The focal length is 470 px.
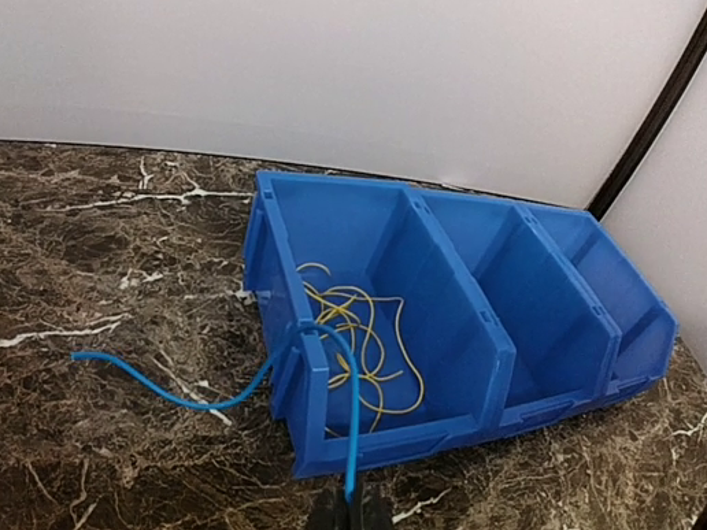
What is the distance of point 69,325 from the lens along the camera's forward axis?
34.7cm

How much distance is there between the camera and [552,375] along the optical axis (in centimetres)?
45.1

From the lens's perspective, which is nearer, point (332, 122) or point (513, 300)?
point (513, 300)

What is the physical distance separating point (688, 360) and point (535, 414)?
1.520ft

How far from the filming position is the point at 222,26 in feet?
1.673

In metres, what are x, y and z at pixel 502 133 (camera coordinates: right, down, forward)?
(0.250, -0.219, 0.742)

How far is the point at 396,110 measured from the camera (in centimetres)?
66.2

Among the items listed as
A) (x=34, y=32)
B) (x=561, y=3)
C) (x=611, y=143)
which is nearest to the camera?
(x=34, y=32)

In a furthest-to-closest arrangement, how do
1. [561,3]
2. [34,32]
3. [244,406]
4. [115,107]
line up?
[561,3] → [115,107] → [34,32] → [244,406]

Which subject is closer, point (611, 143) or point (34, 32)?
point (34, 32)

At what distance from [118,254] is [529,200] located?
0.741 meters

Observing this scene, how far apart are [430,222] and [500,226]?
153 mm

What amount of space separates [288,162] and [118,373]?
0.428m

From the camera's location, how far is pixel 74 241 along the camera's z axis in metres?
0.412

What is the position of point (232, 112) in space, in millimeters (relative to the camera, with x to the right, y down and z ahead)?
(-163, -205, 599)

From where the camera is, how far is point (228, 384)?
0.365 metres

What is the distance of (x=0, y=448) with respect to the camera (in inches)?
9.89

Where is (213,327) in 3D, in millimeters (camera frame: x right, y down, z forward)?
(-124, 56, 401)

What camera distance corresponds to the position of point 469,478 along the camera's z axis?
0.368 meters

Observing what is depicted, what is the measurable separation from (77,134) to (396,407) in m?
0.532

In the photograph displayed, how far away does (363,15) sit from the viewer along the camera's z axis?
54.8 centimetres

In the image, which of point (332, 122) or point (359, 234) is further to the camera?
point (332, 122)

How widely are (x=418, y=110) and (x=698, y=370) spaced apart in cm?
61.8
